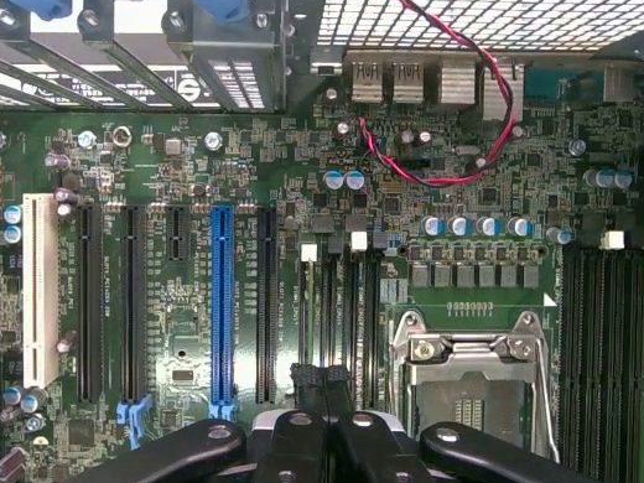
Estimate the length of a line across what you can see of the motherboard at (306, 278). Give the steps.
True size ≈ 26.8 cm
Edge pixels: (2, 297), (567, 263)
Size in the image = sqrt((567 - 2)^2 + (297 - 263)^2) = 566 px
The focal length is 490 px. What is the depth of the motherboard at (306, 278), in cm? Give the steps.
Depth = focal length * true size / size in the image = 490 * 26.8 / 566 = 23.2 cm
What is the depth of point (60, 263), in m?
0.227
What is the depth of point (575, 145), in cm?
22.9
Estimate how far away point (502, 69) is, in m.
0.200
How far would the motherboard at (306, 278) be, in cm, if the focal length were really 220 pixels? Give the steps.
Depth = focal length * true size / size in the image = 220 * 26.8 / 566 = 10.4 cm
